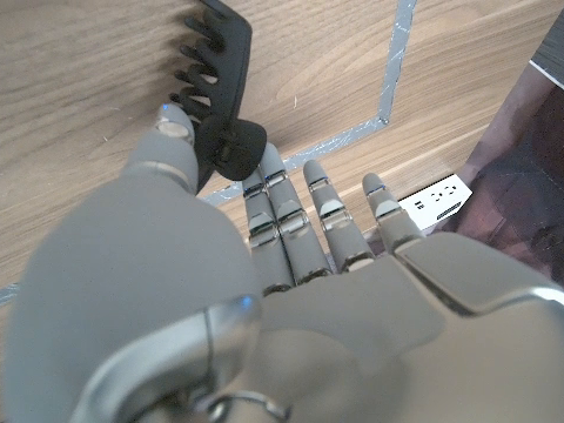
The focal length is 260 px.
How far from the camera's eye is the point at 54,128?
17.2cm

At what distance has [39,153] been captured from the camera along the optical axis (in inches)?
7.04

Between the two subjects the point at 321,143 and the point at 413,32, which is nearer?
the point at 413,32

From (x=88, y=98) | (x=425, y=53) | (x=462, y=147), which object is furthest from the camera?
(x=462, y=147)

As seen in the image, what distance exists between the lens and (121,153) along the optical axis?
0.655 ft

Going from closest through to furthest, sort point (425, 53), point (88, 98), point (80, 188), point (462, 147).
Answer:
point (88, 98), point (80, 188), point (425, 53), point (462, 147)

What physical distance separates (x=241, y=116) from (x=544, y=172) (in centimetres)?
61.0

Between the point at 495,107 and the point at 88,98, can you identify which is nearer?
the point at 88,98

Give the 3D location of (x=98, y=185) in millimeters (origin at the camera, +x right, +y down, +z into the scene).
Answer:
(-138, -18, 210)

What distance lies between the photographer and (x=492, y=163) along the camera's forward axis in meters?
0.509

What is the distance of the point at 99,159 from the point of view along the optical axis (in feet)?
0.643

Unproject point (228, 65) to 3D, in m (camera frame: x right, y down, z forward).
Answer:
(-0.026, -0.067, 0.135)

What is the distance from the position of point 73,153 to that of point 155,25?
3.81 inches

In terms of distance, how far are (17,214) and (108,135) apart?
89mm

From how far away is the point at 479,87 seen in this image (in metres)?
0.310

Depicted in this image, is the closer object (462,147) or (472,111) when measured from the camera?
(472,111)

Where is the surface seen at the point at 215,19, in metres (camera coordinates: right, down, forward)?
(-0.032, -0.086, 0.133)

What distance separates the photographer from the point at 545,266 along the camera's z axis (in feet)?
1.460

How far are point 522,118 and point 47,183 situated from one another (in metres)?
0.750

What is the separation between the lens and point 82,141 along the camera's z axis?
183mm

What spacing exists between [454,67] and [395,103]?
71 millimetres

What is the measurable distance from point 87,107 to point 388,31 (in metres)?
0.220

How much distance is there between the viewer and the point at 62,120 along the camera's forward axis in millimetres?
170
